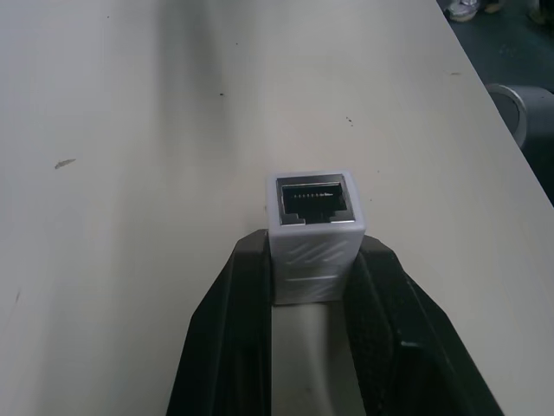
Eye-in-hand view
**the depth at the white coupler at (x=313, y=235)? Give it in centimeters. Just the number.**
7.4

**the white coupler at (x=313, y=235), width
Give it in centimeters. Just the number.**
2.0

